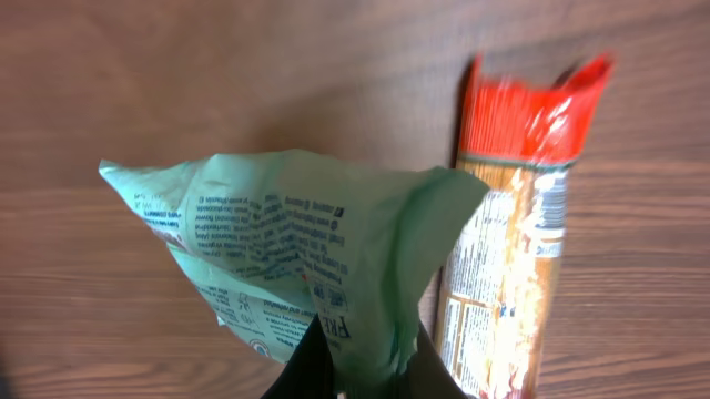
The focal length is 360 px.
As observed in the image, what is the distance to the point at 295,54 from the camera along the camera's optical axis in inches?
9.87

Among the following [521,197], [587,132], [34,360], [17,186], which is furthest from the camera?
[34,360]

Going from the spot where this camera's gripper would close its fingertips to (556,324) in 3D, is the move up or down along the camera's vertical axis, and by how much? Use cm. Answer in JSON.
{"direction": "down", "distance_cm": 6.7}

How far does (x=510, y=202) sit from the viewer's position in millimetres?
229

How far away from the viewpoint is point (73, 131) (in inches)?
10.61

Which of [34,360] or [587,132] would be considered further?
[34,360]

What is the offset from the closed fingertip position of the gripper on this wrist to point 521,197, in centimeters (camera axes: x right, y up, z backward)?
(10.5, 3.6, -13.2)

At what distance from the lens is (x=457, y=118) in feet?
0.840

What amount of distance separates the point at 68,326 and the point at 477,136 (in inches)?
14.64

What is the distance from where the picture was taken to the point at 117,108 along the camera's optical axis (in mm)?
264

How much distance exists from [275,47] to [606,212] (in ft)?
0.886

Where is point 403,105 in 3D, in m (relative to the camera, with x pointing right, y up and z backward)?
(0.033, 0.067, -0.256)

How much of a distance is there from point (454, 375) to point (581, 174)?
0.177 meters

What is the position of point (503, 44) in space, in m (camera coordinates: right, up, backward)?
(0.099, 0.106, -0.243)

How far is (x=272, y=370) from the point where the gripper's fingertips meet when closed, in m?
0.260

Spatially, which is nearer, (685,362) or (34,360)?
(685,362)

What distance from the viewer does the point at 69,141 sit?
271 mm

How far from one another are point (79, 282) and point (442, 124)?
0.323 metres

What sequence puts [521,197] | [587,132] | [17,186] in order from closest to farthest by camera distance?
[521,197] < [587,132] < [17,186]

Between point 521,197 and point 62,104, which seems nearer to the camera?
point 521,197

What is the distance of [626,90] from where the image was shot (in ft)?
0.808

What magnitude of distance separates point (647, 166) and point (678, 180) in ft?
0.083

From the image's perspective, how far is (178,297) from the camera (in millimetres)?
301

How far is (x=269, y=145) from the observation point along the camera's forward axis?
26.7 cm

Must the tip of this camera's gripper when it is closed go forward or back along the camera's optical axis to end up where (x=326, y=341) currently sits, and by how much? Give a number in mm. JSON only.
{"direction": "back", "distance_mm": 22}

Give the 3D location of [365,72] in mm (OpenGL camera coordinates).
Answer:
(6, 90, -252)
